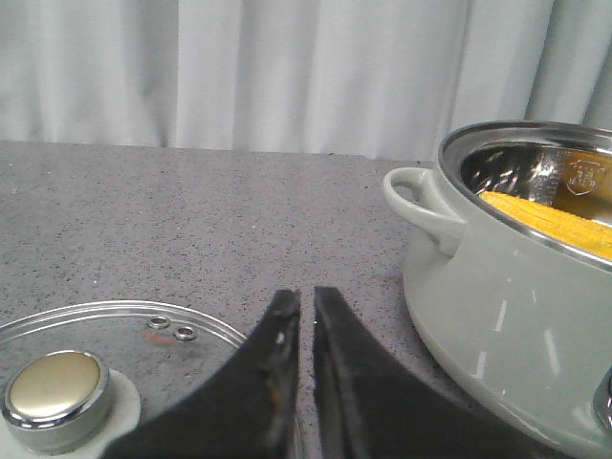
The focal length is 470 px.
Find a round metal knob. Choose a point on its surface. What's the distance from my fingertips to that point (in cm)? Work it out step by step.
Where the fingertips would meet: pixel (305, 344), depth ≈ 11.6 cm
Round metal knob: pixel (55, 401), depth ≈ 21.6 cm
Forward = object depth - fingertip depth = 21.6 - 11.6 = 10.0 cm
Right of the fingertips ≈ -11.3 cm
Down from the fingertips ≈ 5.3 cm
Total distance = sqrt(forward^2 + right^2 + down^2) = sqrt(10.0^2 + (-11.3)^2 + 5.3^2) = 16.0 cm
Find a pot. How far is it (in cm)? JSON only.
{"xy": [511, 305], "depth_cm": 25.0}
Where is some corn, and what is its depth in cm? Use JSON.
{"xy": [587, 234], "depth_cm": 33.2}
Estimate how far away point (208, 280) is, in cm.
40.4
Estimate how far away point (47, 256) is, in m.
0.41
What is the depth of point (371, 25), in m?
0.59
